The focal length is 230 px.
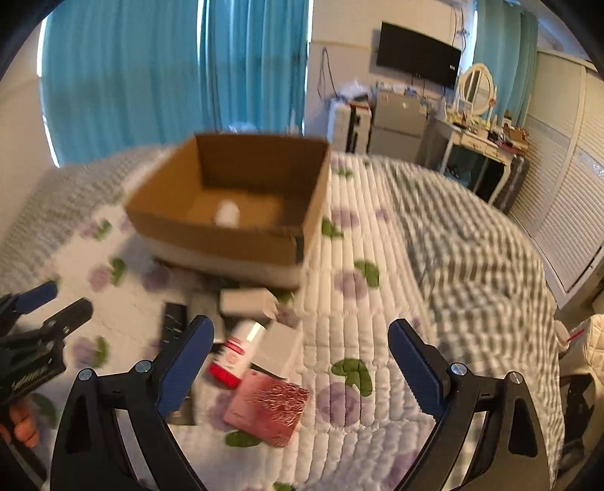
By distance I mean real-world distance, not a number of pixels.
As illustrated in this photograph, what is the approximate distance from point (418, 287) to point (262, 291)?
0.606 feet

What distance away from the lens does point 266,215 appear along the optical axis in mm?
354

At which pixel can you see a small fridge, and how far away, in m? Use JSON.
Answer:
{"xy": [396, 125], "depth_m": 1.419}

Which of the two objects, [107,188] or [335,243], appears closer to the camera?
[335,243]

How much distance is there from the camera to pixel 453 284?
0.853 ft

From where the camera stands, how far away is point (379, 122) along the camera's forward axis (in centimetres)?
142.3

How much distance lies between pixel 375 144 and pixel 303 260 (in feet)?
5.40

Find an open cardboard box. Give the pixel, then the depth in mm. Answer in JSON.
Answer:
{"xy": [220, 245], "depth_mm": 219}

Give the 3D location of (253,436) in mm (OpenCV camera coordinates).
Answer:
(-47, 178, 172)

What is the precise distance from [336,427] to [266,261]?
0.583ft

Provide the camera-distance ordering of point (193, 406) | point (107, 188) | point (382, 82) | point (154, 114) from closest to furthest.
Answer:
point (193, 406)
point (107, 188)
point (154, 114)
point (382, 82)

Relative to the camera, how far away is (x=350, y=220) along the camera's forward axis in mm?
358

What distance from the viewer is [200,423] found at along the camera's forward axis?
0.18 meters

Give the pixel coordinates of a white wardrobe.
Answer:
(566, 211)

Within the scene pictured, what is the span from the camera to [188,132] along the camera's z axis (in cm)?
160.8

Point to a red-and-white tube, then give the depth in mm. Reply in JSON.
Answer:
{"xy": [236, 353], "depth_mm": 216}

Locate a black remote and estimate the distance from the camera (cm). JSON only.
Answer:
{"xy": [174, 321], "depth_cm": 23.9}

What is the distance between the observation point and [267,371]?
21.8cm

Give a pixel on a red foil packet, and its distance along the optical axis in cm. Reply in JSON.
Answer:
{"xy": [268, 409], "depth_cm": 18.7}

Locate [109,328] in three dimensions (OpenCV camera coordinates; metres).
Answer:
(-0.253, 0.098, 0.217)

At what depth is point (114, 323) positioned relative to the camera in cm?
22.4

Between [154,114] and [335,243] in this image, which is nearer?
[335,243]

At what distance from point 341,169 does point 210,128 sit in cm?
202.4
